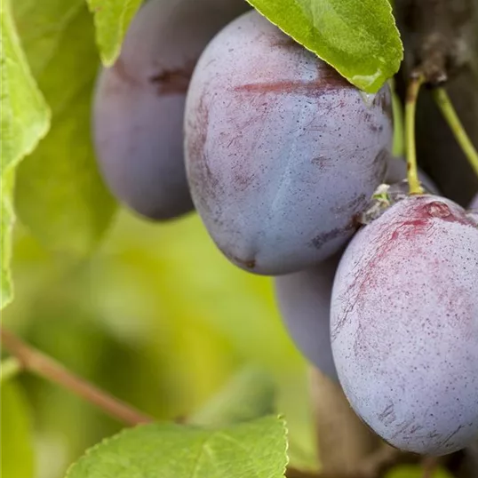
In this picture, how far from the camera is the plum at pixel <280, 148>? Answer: Roughly 24.0 cm from the viewpoint.
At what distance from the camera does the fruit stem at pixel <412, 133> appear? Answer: 25.1 cm.
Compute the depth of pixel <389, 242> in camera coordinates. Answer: Approximately 23.5 cm.
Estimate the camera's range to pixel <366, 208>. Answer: 24.8 cm.
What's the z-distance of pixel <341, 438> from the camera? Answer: 32.2 cm from the camera.
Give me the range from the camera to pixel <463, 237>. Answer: Roughly 23.7 cm.
